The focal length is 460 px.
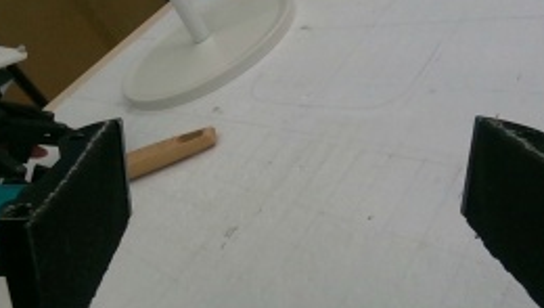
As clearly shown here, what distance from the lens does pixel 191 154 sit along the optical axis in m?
0.346

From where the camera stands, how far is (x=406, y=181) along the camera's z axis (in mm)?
241

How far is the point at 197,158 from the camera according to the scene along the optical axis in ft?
1.130

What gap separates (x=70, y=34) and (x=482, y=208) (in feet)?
6.458

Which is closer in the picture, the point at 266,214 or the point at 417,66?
the point at 266,214

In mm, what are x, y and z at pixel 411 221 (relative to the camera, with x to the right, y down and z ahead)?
(66, 32, 222)

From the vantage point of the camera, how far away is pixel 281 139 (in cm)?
31.6

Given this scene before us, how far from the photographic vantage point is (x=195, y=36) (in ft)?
1.585

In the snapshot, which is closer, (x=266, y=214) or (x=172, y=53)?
(x=266, y=214)

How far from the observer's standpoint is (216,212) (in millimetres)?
290

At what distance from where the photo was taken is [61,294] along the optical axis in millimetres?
71

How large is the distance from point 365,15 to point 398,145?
0.170m

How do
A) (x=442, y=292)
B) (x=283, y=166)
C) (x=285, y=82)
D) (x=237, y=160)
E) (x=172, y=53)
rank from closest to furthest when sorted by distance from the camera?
1. (x=442, y=292)
2. (x=283, y=166)
3. (x=237, y=160)
4. (x=285, y=82)
5. (x=172, y=53)

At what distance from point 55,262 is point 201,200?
238 mm

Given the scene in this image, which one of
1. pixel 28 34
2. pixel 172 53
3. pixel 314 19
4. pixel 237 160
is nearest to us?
pixel 237 160

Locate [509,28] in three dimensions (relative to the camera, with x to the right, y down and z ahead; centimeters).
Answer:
(15.2, -8.1, 29.3)

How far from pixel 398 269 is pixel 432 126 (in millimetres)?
92

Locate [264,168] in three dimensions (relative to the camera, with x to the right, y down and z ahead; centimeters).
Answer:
(-0.5, 0.9, 29.9)

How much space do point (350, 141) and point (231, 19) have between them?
27.2 cm

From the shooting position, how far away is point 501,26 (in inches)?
11.72

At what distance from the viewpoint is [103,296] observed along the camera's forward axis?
11.02 inches

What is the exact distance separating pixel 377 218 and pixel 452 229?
0.036m
